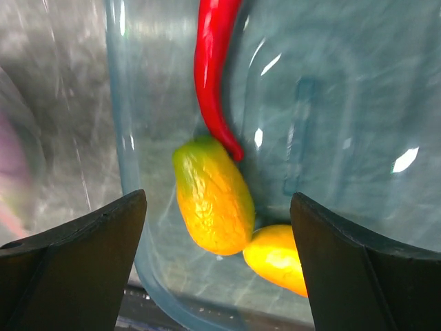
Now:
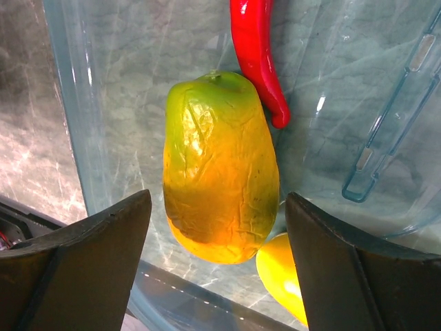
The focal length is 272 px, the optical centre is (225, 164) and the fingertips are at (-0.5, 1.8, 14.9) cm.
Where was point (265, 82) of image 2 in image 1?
[224, 136]
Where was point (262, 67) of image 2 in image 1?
[221, 129]
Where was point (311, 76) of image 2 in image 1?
[249, 129]
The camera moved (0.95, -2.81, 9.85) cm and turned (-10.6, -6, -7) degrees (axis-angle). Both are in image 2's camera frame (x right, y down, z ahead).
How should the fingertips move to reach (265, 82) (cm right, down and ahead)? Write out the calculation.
Match in image 1: (224, 136)
Lens distortion: small
Corrected for the turn = (224, 136) rotated by (10.6, 6, 7) degrees = (260, 85)
Parallax in x = 260 - 265 = -5 px, too small to triangulate
Depth by eye ~ 13.4 cm
Right of the camera = (x - centre x) * depth / focal length = (265 - 225) * 13.4 / 272 = 2.0 cm
Down from the camera = (y - centre y) * depth / focal length = (82 - 164) * 13.4 / 272 = -4.0 cm
Offset = (right, down, depth) - fingertips = (2.0, -4.0, 13.4) - (-0.5, 1.8, 14.9) = (2.5, -5.8, -1.5) cm
Between the fingers? no
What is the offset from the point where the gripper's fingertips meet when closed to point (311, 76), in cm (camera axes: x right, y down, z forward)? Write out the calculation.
Match in image 1: (249, 129)
Lens distortion: small
Corrected for the turn = (249, 129) rotated by (10.6, 6, 7) degrees = (287, 80)
Parallax in x = 287 - 311 = -24 px
Pixels from centre = 287 - 225 = 62 px
Depth = (focal length * move right - pixels from centre * move ahead) / parallax = (272 * 0.95 - 62 * 9.85) / (-24) = (258.4 - 610.7) / (-24) = -352.3 / (-24) = 14.7 cm
Right of the camera = (x - centre x) * depth / focal length = (311 - 225) * 14.7 / 272 = 4.6 cm
Down from the camera = (y - centre y) * depth / focal length = (76 - 164) * 14.7 / 272 = -4.8 cm
Offset = (right, down, depth) - fingertips = (4.6, -4.8, 14.7) - (-0.5, 1.8, 14.9) = (5.1, -6.6, -0.2) cm
Between the fingers? no
